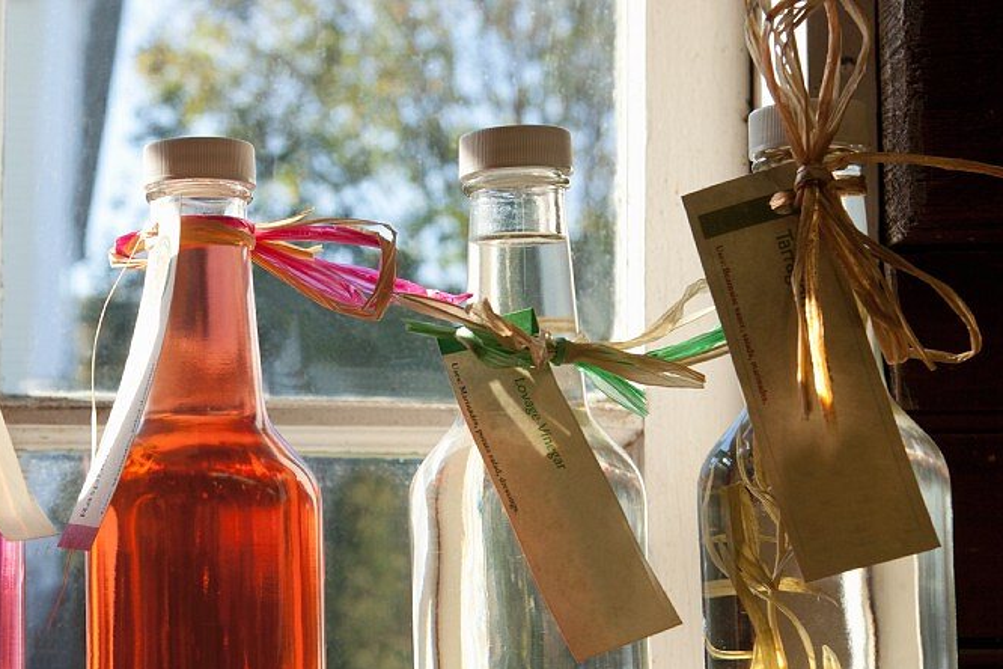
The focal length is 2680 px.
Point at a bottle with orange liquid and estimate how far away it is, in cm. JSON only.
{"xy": [207, 636], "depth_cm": 71.4}
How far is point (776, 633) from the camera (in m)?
0.724
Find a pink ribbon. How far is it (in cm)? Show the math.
Position in the image: (304, 258)
Edge pixels: (119, 237), (470, 297)
Span in the image = √((470 − 119)² + (297 − 237)²) = 356 px
Physical span ≈ 10.2 cm
Depth = focal length × physical span ÷ span in the image = 2680 × 10.2 ÷ 356 = 76.8 cm
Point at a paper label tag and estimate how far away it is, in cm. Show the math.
Position in the image: (795, 445)
Edge pixels: (726, 183), (878, 561)
Span in the image = √((878 − 726)² + (561 − 183)²) = 407 px
Physical span ≈ 10.7 cm
Depth = focal length × physical span ÷ span in the image = 2680 × 10.7 ÷ 407 = 70.5 cm
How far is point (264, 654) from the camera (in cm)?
71.7
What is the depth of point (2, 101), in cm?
89.3
